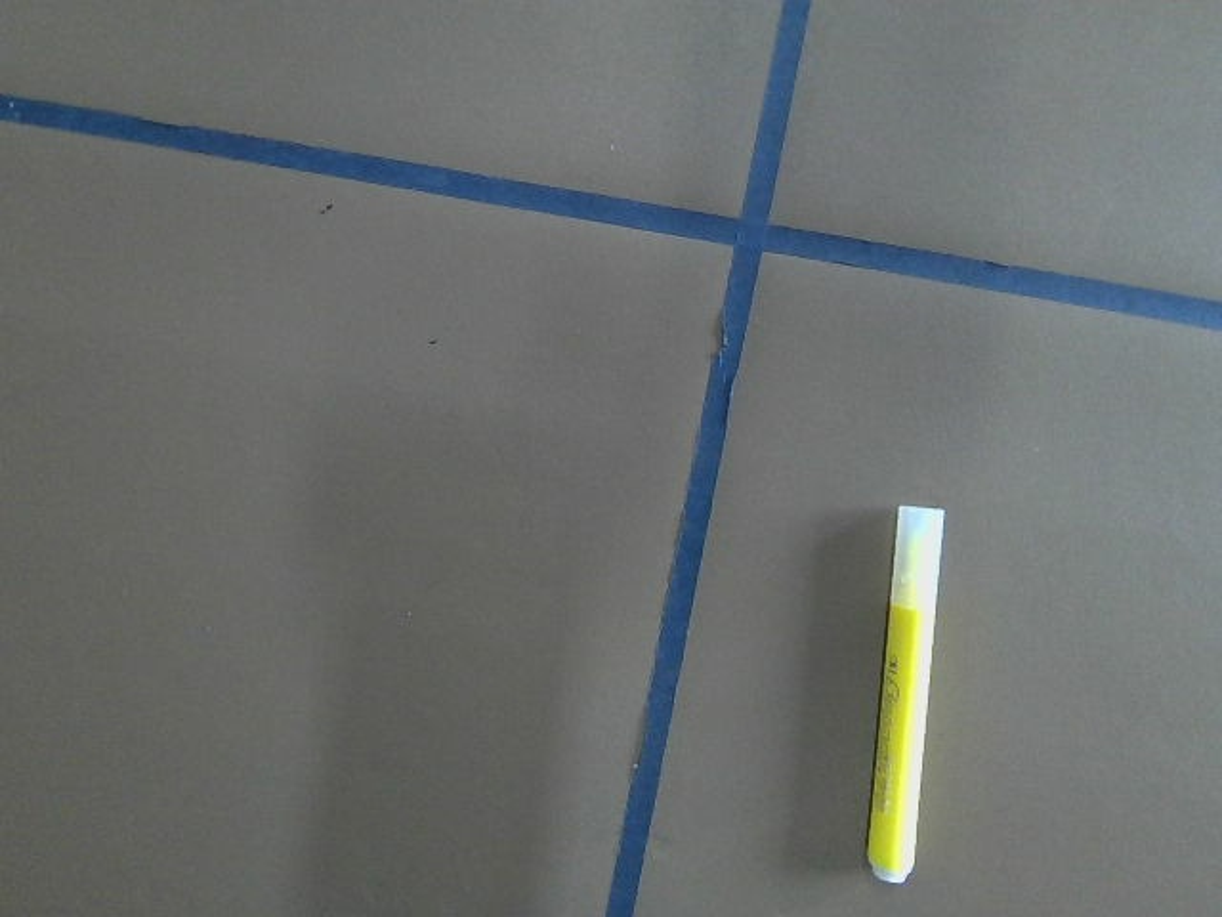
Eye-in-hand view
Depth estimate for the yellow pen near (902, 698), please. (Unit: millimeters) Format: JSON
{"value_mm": 320}
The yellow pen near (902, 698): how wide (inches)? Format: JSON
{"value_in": 0.6}
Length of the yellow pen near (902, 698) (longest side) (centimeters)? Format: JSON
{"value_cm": 13.6}
